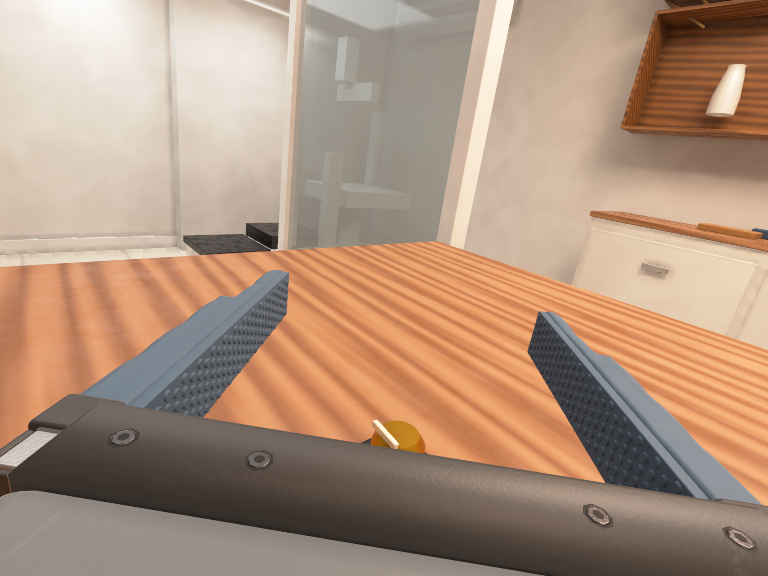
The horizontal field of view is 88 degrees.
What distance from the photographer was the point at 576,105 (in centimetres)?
275.6

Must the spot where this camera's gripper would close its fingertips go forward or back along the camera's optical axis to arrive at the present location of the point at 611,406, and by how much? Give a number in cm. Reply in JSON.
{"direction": "back", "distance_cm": 8.1}

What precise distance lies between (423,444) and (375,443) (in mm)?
33

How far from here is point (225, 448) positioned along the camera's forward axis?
7.0cm

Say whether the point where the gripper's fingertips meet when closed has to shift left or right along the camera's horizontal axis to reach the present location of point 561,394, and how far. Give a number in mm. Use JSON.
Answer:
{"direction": "right", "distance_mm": 60}

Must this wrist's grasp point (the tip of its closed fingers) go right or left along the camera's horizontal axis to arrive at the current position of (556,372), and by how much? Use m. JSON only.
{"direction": "right", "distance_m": 0.061}

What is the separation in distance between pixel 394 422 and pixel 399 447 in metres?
0.025

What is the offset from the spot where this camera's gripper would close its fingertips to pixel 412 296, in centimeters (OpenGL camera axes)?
(4.0, -0.3, -54.1)

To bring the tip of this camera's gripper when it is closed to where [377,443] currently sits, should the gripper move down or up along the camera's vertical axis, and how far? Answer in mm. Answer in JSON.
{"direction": "down", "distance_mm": 92}

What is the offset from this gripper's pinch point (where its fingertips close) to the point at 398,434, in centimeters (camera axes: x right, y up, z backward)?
(-0.3, -8.8, -6.5)

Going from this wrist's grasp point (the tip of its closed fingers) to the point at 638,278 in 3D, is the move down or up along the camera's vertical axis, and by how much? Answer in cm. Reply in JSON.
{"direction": "up", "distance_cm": 6.2}

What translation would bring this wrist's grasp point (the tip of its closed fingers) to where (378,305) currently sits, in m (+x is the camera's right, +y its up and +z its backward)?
(-0.023, -0.017, -0.473)

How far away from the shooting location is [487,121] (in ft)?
4.508

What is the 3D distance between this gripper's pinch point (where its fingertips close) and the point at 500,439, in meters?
0.245

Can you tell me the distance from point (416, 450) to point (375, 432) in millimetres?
32

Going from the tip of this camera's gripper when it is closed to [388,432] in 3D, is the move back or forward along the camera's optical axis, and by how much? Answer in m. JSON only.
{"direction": "forward", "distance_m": 0.057}

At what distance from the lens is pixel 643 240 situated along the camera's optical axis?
79.43 inches

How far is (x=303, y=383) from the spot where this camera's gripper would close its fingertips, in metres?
0.261

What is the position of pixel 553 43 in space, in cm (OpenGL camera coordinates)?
(120.8, 174.3, -282.2)

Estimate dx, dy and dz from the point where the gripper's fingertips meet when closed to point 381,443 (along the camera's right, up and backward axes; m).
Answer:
(-0.015, -0.091, -0.058)
